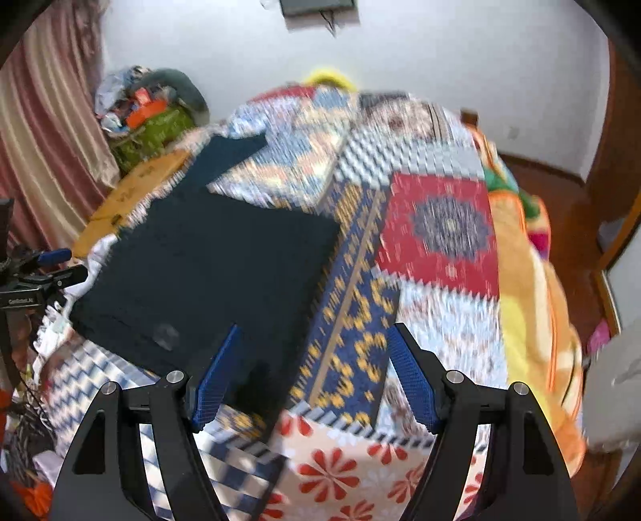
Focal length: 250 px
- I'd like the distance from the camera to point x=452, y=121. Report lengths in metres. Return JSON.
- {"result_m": 0.409}
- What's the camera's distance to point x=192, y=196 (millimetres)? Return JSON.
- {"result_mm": 302}
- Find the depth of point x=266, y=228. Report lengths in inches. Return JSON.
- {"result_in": 9.7}
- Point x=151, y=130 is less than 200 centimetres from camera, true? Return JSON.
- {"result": true}
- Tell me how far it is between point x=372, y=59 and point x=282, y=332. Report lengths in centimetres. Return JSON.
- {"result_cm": 152.8}
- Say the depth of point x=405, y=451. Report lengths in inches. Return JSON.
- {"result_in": 4.8}
